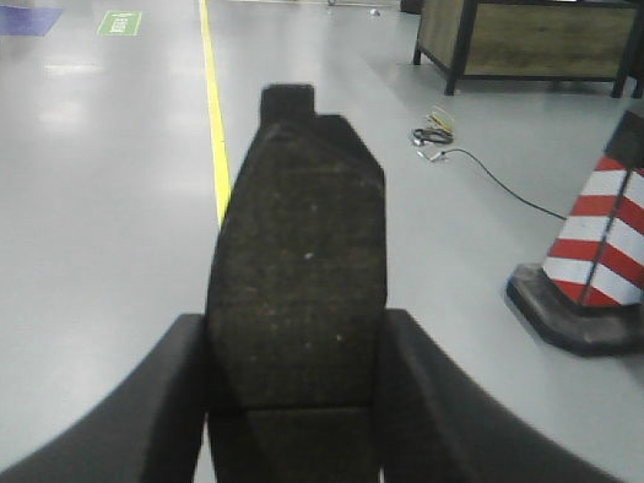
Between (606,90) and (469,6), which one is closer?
(469,6)

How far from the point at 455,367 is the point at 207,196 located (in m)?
2.15

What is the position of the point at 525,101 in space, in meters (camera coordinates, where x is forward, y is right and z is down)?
(3.476, 1.161, -0.806)

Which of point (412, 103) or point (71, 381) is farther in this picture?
point (412, 103)

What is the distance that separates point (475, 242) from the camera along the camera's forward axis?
7.012 feet

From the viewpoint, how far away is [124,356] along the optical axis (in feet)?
4.92

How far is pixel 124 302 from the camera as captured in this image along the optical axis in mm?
1674

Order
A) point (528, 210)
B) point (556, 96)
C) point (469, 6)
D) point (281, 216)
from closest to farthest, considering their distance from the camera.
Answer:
point (281, 216) < point (528, 210) < point (469, 6) < point (556, 96)

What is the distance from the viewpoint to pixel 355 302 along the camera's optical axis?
11.7 centimetres

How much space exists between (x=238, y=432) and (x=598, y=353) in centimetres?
174.4

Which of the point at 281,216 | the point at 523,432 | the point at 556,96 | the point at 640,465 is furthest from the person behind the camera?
the point at 556,96

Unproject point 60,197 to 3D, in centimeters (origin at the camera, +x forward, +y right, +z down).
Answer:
(211.6, -93.1, -15.5)

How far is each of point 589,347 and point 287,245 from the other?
1.72m

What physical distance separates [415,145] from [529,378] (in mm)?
1460

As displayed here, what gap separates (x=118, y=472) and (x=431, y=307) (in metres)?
1.77

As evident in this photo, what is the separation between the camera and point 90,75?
326.9 cm

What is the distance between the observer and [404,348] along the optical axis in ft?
0.35

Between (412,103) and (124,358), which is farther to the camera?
(412,103)

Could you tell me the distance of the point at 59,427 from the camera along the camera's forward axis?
51.28 inches

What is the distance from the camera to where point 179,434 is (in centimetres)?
9.7

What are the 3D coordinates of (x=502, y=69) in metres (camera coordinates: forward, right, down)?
(3.461, 1.030, -0.988)

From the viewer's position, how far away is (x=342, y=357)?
118 mm

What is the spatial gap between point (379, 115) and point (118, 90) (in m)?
1.38
